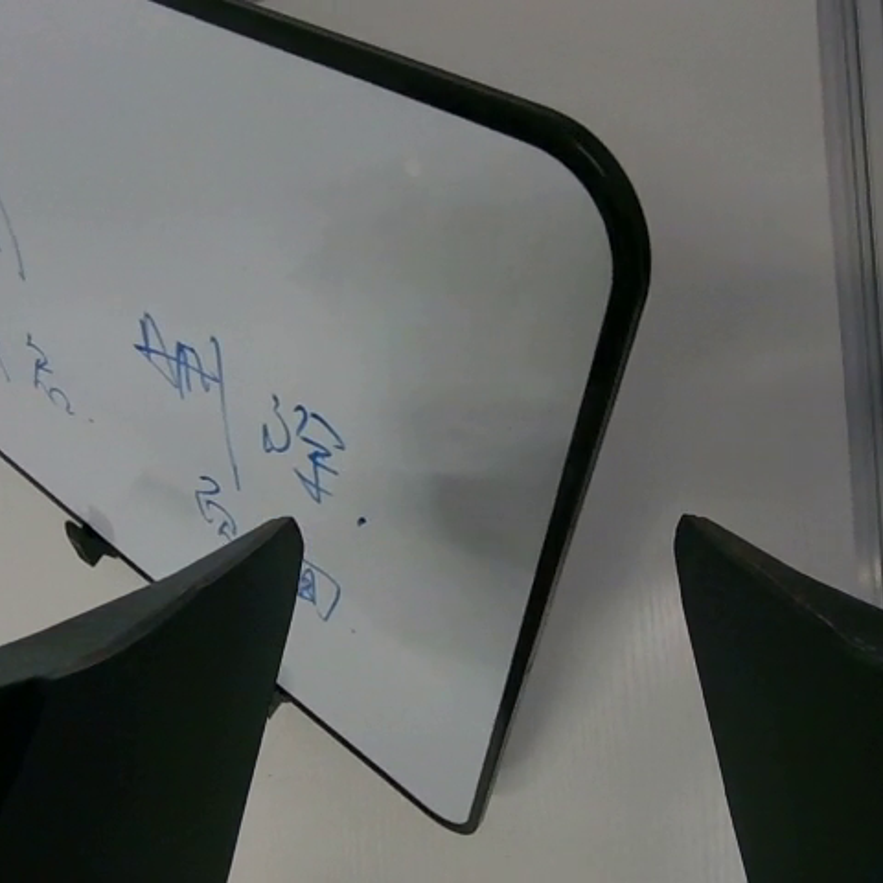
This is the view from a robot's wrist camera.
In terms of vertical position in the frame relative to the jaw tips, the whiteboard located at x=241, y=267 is further up.
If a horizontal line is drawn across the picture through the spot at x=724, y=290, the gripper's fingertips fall below it.
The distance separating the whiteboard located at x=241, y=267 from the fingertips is 0.100 meters.
